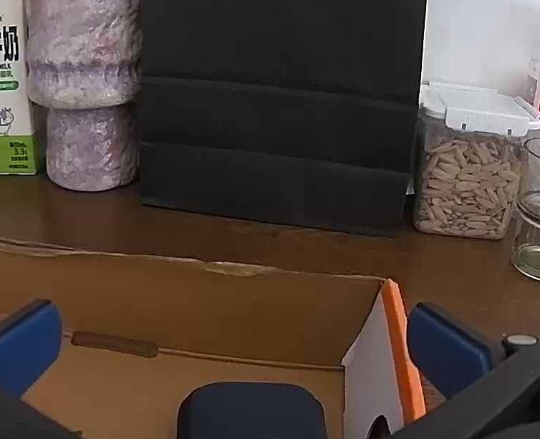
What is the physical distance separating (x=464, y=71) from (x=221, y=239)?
1.004 feet

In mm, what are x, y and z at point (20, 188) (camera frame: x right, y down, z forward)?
(-273, -31, 540)

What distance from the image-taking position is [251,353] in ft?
1.056

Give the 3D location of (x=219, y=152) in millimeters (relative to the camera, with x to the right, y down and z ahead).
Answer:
(-47, -61, 490)

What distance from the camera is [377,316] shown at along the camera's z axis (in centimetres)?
28.6

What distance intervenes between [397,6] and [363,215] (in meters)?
0.189

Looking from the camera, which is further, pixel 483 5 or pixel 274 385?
pixel 483 5

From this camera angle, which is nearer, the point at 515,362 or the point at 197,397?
the point at 515,362

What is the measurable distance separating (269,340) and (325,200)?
200 mm

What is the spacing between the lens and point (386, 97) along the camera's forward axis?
0.435m

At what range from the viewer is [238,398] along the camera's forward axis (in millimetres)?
255

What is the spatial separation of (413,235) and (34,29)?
1.371 ft

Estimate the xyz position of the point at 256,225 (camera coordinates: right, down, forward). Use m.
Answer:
(-0.012, 0.006, 0.500)

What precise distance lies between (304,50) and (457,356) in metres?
0.375

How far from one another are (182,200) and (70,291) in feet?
0.701

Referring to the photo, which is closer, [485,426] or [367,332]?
[485,426]

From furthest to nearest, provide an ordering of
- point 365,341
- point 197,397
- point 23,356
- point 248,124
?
point 248,124
point 365,341
point 197,397
point 23,356

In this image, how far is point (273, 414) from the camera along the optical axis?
241 mm

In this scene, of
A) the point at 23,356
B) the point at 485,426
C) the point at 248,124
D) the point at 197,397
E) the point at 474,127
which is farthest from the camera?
the point at 248,124

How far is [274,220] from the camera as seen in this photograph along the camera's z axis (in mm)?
505

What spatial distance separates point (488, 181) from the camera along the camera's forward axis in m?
0.458

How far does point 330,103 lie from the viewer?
45.2 cm

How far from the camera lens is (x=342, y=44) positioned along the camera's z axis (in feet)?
1.407
